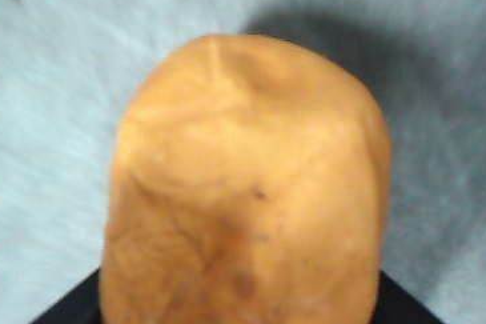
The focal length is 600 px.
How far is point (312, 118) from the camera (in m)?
0.09
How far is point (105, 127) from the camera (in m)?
0.15
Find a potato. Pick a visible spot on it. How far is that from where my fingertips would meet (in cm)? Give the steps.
Where the fingertips would meet: at (231, 274), depth: about 12.3 cm
Potato: at (256, 152), depth: about 9.2 cm
Forward = object depth - fingertip depth = 9.2 - 12.3 = -3.1 cm
Right of the fingertips: about 0.4 cm
Down from the fingertips: about -2.6 cm
Straight-line distance = sqrt(forward^2 + right^2 + down^2) = sqrt((-3.1)^2 + 0.4^2 + (-2.6)^2) = 4.1 cm
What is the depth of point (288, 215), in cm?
9.0
